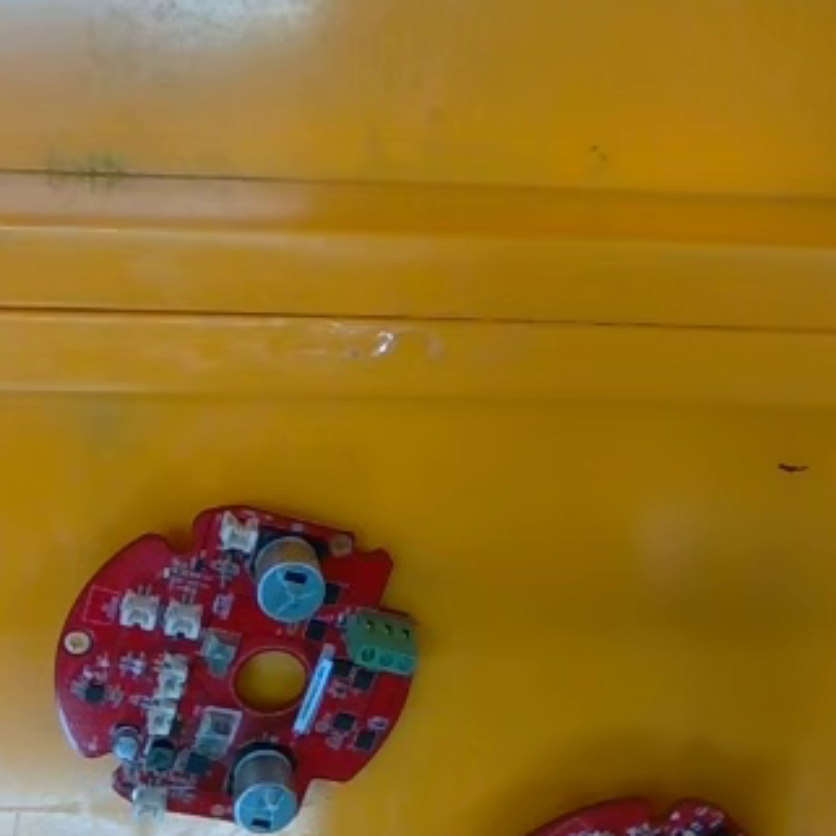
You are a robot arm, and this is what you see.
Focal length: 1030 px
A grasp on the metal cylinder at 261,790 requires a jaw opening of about 1.5cm.
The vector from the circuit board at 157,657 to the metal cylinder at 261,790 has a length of 4.4cm.
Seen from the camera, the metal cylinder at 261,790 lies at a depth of 26.2cm.
